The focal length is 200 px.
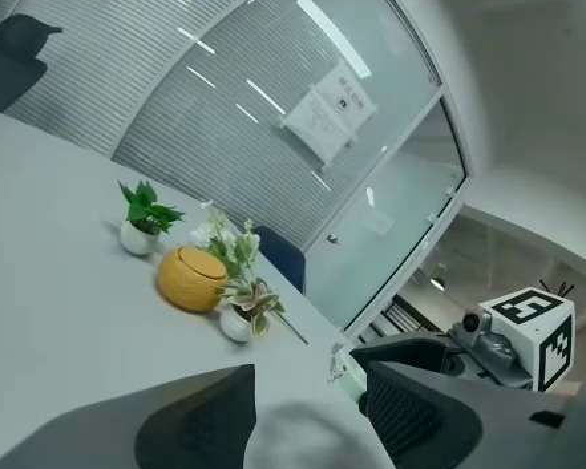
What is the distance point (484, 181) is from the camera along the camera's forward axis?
161.0cm

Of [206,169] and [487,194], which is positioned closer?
[206,169]

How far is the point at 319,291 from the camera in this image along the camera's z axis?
2.01 meters

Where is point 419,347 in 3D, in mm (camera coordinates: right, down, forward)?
(122, 107, 153)

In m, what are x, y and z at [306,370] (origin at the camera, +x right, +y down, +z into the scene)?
(0.019, 0.223, 0.286)

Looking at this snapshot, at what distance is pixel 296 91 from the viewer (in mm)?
890

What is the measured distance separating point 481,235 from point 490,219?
52.51 inches

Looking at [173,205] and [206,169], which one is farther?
[206,169]

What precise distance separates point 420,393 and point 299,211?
43.61 inches

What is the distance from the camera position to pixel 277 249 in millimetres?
900

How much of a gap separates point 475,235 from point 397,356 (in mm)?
3631

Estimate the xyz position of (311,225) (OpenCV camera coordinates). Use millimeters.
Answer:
(110, -57, 1200)

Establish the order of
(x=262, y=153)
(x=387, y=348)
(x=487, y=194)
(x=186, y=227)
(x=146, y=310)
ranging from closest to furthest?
1. (x=387, y=348)
2. (x=146, y=310)
3. (x=186, y=227)
4. (x=262, y=153)
5. (x=487, y=194)

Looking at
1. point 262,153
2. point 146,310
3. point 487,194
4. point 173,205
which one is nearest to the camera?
point 146,310

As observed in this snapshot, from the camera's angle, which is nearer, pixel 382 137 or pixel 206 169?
pixel 206 169

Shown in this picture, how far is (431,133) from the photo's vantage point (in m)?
1.66

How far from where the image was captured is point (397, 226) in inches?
70.81

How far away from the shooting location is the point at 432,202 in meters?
1.69

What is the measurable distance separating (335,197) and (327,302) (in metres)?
1.17

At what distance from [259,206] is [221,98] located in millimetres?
533

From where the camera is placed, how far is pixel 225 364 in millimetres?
205

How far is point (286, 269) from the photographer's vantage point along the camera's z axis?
86.0cm

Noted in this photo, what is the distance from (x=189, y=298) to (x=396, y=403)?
0.25 m
